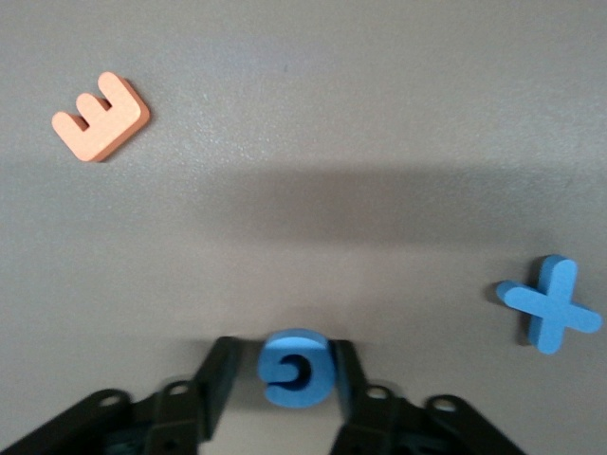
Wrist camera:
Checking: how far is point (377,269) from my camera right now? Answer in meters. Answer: ~0.147 m
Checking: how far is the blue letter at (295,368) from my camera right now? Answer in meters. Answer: ~0.150 m
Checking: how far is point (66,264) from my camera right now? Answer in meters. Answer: ~0.151 m
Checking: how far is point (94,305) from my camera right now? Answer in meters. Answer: ~0.153 m
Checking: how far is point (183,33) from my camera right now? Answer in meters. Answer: ~0.135 m
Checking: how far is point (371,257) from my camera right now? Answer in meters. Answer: ~0.146 m
